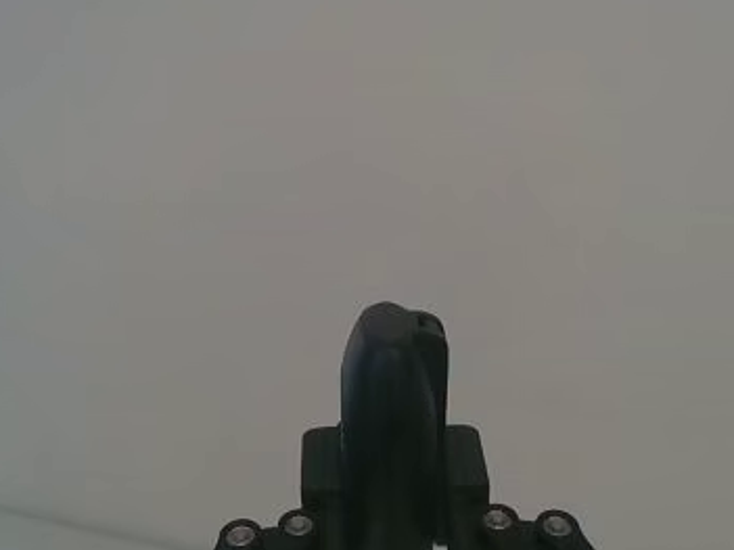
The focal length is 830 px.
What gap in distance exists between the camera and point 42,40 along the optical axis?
67.8 centimetres

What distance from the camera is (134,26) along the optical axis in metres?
0.643

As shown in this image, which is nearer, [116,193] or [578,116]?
[578,116]

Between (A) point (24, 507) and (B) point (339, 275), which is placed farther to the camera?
(A) point (24, 507)

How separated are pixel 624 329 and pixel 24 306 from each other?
530 mm

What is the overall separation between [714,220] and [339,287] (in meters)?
0.266

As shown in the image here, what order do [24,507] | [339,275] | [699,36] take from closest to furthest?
1. [699,36]
2. [339,275]
3. [24,507]

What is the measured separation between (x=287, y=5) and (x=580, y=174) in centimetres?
24.1

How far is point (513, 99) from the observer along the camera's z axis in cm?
55.3

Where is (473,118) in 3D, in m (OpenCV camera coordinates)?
(0.073, -0.107, 0.565)

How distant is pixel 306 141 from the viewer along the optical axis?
0.613 meters

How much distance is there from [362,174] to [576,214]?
154 mm

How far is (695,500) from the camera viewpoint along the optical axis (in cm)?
56.2

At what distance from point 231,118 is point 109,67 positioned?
4.62 inches

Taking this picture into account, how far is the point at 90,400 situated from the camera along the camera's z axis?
2.468ft

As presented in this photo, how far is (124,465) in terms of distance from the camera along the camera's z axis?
75.4 cm

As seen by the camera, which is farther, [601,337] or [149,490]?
[149,490]

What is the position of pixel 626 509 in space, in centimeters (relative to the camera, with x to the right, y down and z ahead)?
(18.3, 16.6, 58.2)

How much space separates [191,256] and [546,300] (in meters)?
0.288

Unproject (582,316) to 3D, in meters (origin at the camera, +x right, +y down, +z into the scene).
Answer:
(0.147, 0.029, 0.566)

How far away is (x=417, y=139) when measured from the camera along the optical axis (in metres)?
0.583

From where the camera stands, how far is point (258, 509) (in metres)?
0.704

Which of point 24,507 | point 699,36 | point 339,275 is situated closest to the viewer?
point 699,36
